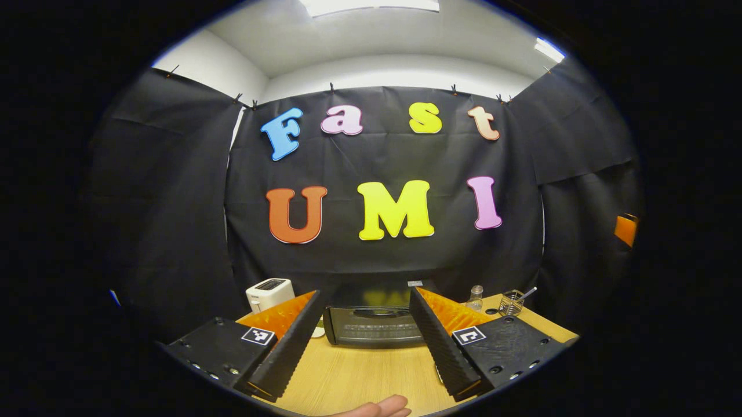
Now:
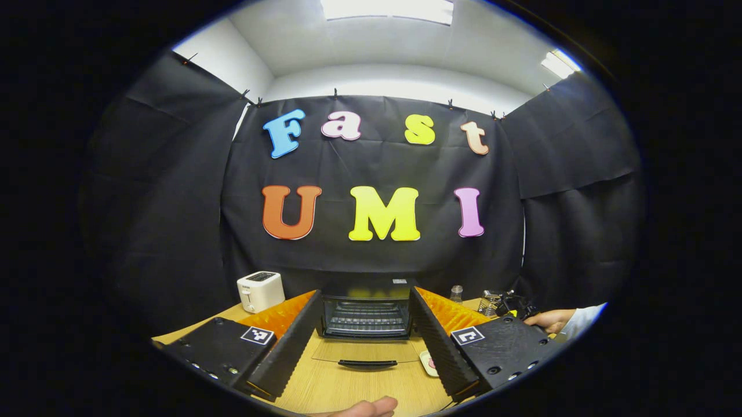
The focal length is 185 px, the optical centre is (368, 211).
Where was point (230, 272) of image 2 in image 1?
[241, 281]
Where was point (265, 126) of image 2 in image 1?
[263, 128]
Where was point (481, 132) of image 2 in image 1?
[489, 117]
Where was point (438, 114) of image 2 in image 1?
[442, 101]
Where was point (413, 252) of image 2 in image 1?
[428, 249]
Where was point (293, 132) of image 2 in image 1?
[291, 132]
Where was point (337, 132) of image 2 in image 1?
[338, 128]
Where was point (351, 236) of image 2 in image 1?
[362, 236]
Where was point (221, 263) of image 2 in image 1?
[231, 273]
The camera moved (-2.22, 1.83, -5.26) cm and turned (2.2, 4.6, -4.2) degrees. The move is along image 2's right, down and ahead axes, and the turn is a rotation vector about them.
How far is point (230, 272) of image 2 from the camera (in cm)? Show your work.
Same point in image 1: (241, 281)
Lens distortion: too large to triangulate
Depth by eye ≈ 74.4 cm
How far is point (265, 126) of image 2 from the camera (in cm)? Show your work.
Same point in image 1: (263, 128)
Lens distortion: too large to triangulate
Depth by eye ≈ 88.2 cm
